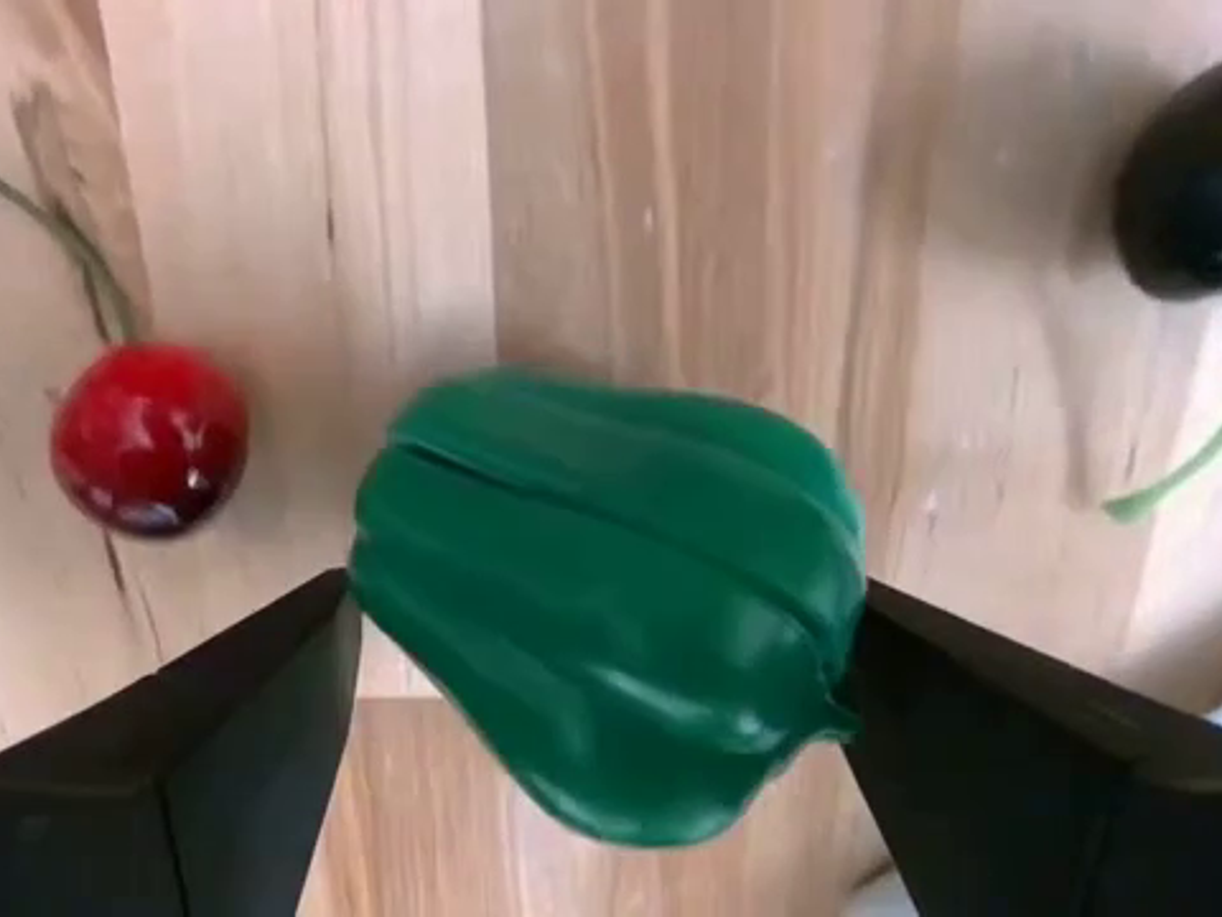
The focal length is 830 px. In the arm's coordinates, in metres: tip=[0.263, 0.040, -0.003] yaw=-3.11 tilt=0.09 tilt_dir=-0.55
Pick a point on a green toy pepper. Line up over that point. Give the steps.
Green toy pepper: pixel (604, 599)
Where the gripper would land: (594, 601)
Error right in the image ≈ 0.000 m
Error up in the image ≈ 0.014 m
Image right, in the arm's axes = (cos(yaw), sin(yaw)) = (cos(-3.11), sin(-3.11)) = (-1.000, -0.032)
Image up, in the arm's axes = (-sin(yaw), cos(yaw)) = (0.032, -1.000)
Move = error right × image right + error up × image up = 0.000 × (-1.000, -0.032) + 0.014 × (0.032, -1.000) = (0.000, -0.014) m
Target = tip + move = (0.263, 0.040) + (0.000, -0.014) = (0.263, 0.026) m
Distance to move = √(0.000² + (-0.014)²) = 0.014 m
Already lined up (within 0.02 m)? 0.014 < 0.02, so yes
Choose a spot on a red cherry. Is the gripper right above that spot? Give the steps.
Red cherry: pixel (148, 436)
Where the gripper would land: (594, 601)
Error right in the image ≈ -0.051 m
Error up in the image ≈ 0.026 m
Image right, in the arm's axes = (cos(yaw), sin(yaw)) = (cos(-3.11), sin(-3.11)) = (-1.000, -0.032)
Image up, in the arm's axes = (-sin(yaw), cos(yaw)) = (0.032, -1.000)
Move = error right × image right + error up × image up = -0.051 × (-1.000, -0.032) + 0.026 × (0.032, -1.000) = (0.052, -0.024) m
Target = tip + move = (0.263, 0.040) + (0.052, -0.024) = (0.315, 0.016) m
Distance to move = √(0.052² + (-0.024)²) = 0.057 m
Lined up (within 0.02 m)? 0.057 ≥ 0.02, so no
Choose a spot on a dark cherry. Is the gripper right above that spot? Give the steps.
Dark cherry: pixel (1213, 177)
Where the gripper would land: (594, 601)
Error right in the image ≈ 0.060 m
Error up in the image ≈ 0.053 m
Image right, in the arm's axes = (cos(yaw), sin(yaw)) = (cos(-3.11), sin(-3.11)) = (-1.000, -0.032)
Image up, in the arm's axes = (-sin(yaw), cos(yaw)) = (0.032, -1.000)
Move = error right × image right + error up × image up = 0.060 × (-1.000, -0.032) + 0.053 × (0.032, -1.000) = (-0.058, -0.055) m
Target = tip + move = (0.263, 0.040) + (-0.058, -0.055) = (0.205, -0.015) m
Distance to move = √((-0.058)² + (-0.055)²) = 0.080 m
Lined up (within 0.02 m)? 0.080 ≥ 0.02, so no
